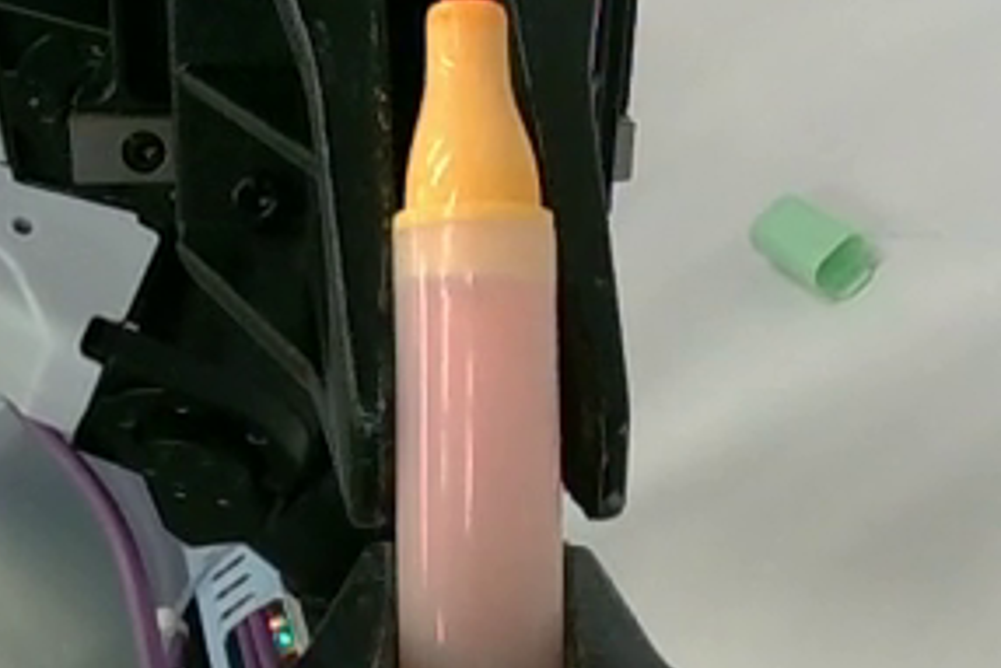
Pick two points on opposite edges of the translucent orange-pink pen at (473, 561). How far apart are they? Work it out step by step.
Actual span ≈ 1.3 cm
Endpoints: (397, 563), (561, 559)
Span in pixels = sqrt((561 - 397)^2 + (563 - 559)^2) = 164 px
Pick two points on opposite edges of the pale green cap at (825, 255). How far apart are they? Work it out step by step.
Actual span ≈ 4.6 cm
Endpoints: (760, 216), (871, 283)
Span in pixels = sqrt((871 - 760)^2 + (283 - 216)^2) = 130 px
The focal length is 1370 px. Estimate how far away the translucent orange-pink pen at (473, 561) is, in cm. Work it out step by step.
Depth = focal length * actual span / span in pixels = 1370 * 1.3 / 164 = 10.9 cm
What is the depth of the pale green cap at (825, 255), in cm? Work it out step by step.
Depth = focal length * actual span / span in pixels = 1370 * 4.6 / 130 = 48.5 cm
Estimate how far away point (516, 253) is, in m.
0.100
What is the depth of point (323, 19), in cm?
13.3
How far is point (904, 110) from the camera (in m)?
0.506
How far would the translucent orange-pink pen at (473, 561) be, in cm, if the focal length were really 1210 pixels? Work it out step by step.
Depth = focal length * actual span / span in pixels = 1210 * 1.3 / 164 = 9.6 cm
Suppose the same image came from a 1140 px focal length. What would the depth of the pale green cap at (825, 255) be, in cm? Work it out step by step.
Depth = focal length * actual span / span in pixels = 1140 * 4.6 / 130 = 40.3 cm
